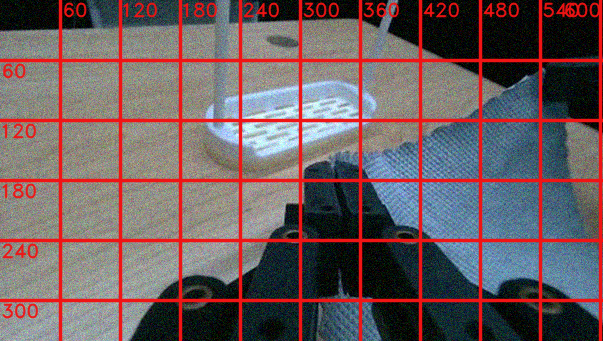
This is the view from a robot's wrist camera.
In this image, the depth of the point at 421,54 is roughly 52.9 centimetres.
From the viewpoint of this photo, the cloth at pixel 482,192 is 20.4 centimetres away.
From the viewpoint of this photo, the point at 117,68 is 31.9 centimetres away.
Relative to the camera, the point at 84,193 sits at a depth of 19.3 centimetres.
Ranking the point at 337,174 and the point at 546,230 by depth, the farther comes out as the point at 546,230.
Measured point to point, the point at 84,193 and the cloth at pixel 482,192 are 25.7 centimetres apart.
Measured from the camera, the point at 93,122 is 24.7 centimetres away.
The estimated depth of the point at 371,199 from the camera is 8.5 centimetres.
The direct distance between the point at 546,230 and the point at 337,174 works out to 19.8 centimetres.
